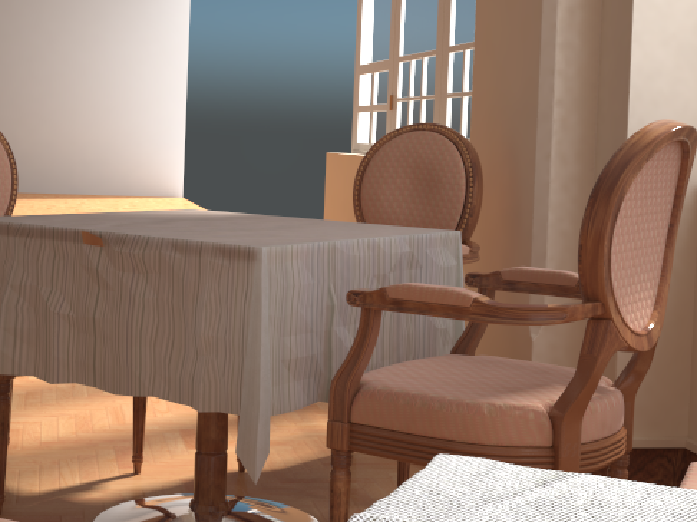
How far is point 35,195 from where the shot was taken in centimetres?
1637

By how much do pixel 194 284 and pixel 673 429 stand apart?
151 centimetres

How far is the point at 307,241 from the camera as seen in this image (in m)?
2.41

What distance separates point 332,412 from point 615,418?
513mm

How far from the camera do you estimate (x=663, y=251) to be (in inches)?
95.7

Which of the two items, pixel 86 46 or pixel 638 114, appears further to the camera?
pixel 86 46

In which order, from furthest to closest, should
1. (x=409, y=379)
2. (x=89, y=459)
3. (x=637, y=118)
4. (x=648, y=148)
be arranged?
(x=89, y=459) > (x=637, y=118) > (x=409, y=379) > (x=648, y=148)

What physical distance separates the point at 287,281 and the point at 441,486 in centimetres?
158

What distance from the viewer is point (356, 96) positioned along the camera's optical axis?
738 cm

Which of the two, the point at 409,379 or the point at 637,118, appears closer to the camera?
the point at 409,379

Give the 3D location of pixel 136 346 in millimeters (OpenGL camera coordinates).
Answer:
(-399, -160, -2392)

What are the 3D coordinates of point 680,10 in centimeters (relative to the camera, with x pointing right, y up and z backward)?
(82, 62, -318)

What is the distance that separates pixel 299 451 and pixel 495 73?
1.21 metres

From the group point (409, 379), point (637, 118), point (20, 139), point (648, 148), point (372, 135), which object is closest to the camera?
point (648, 148)

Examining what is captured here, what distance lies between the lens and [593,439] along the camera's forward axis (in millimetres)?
2290

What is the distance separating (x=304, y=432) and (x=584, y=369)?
1.74 m

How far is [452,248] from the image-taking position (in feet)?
9.39

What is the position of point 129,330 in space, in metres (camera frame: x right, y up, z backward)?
(-0.41, -0.13, -2.40)

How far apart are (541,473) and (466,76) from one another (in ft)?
15.8

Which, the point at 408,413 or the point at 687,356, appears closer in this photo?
the point at 408,413

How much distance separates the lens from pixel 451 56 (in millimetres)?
5705

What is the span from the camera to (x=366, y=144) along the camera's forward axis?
7133 mm

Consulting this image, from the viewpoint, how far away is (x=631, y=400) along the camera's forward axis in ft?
8.07
